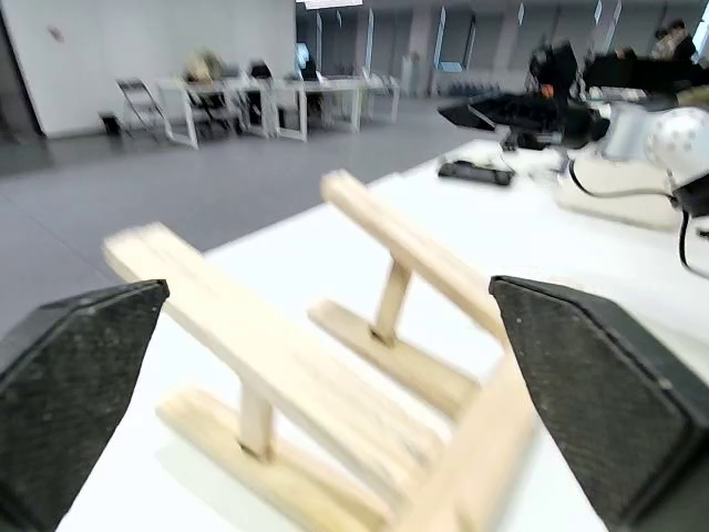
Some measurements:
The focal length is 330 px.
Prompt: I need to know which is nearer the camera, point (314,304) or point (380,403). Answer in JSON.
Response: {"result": "point (380,403)"}

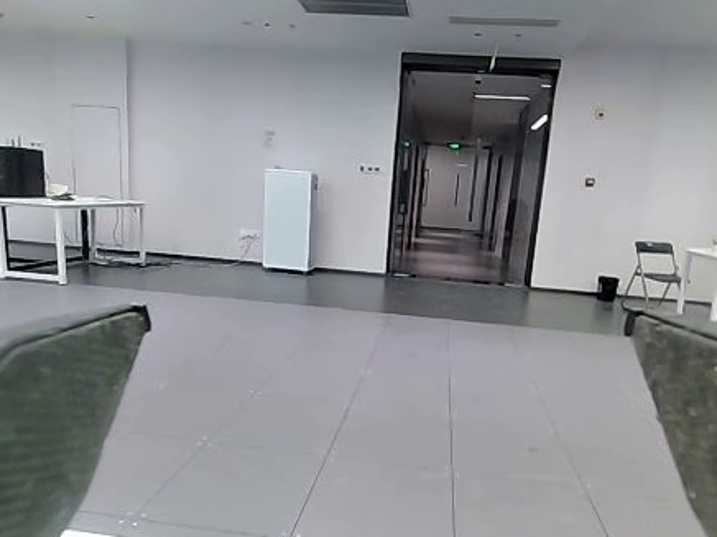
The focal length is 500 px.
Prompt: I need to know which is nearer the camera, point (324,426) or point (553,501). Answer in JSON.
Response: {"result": "point (553,501)"}

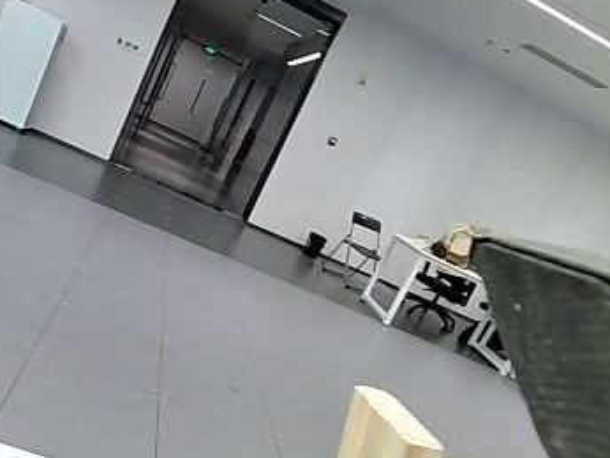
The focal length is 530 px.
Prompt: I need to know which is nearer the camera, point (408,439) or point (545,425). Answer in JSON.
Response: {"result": "point (545,425)"}

